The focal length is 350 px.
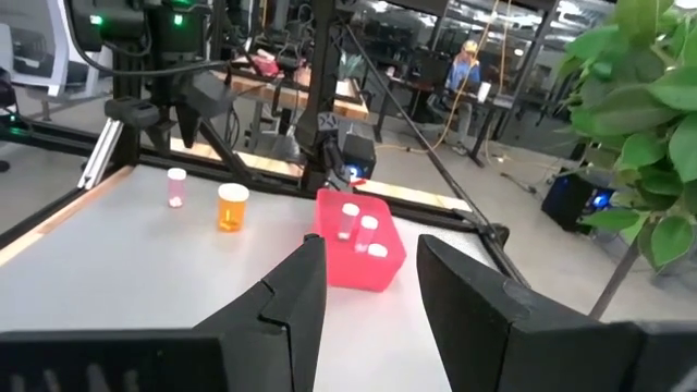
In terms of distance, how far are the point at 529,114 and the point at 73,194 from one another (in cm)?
500.9

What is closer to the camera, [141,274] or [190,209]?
[141,274]

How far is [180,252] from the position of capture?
492 mm

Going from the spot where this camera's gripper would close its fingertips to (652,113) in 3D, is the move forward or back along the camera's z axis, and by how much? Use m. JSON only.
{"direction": "forward", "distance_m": 0.088}

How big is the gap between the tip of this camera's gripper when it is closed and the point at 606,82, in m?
0.222

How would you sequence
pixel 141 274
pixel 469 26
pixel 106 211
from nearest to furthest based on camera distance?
pixel 141 274
pixel 106 211
pixel 469 26

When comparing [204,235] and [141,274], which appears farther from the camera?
[204,235]

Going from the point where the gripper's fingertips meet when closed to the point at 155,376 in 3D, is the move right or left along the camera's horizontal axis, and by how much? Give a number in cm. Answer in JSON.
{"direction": "left", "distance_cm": 3.0}

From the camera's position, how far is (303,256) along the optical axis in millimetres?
91

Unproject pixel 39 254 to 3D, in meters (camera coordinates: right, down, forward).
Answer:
(-0.370, 0.074, 0.426)

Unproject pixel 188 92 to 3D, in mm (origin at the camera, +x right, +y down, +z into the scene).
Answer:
(-204, -132, 461)

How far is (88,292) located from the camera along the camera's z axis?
1.297ft

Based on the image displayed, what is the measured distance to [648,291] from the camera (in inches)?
94.12

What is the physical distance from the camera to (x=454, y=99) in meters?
3.716

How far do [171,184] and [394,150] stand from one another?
136.33 inches

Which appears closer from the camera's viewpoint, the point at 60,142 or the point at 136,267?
the point at 136,267

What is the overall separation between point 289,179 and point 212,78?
0.305 meters

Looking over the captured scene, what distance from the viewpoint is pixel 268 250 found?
1.777 feet

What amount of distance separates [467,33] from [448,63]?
42.15 inches

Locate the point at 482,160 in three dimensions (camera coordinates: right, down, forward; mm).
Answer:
(1642, -387, 4228)

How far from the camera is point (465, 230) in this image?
750 mm

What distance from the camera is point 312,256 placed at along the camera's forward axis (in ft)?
0.298

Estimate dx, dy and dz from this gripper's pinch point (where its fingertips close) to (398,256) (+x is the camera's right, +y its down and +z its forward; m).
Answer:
(0.063, 0.069, 0.385)

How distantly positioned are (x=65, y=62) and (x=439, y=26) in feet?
12.365

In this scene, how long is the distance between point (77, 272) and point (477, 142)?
424.3 centimetres

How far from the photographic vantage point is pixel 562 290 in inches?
84.31

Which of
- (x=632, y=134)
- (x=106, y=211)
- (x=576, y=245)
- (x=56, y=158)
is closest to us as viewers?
(x=632, y=134)
